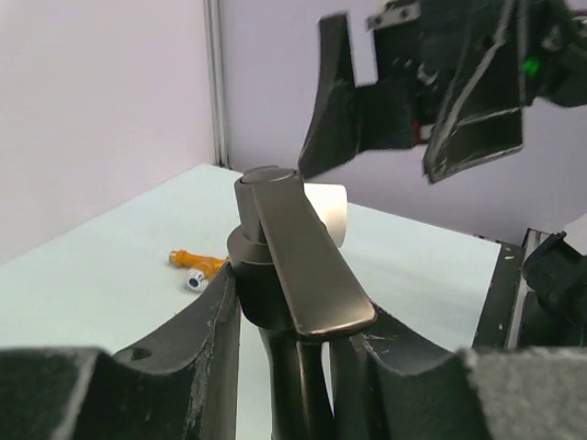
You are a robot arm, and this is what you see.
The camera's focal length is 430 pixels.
Pick the farther one: the spot at column 449, row 153 or the spot at column 59, row 164. spot at column 59, row 164
Which is the more faraway one, the spot at column 484, row 281 or the spot at column 410, row 82? spot at column 484, row 281
Depth reading at the spot at column 93, row 108? Report lengths in centimetres. Just the number. 75.6
Is it the case that the spot at column 108, row 2 lies farther from the camera than the spot at column 548, row 268? Yes or no? Yes.
How far is it from the spot at column 484, row 281 over to the spot at column 93, row 108? Report lengths in centimetres. Just the number. 72.7
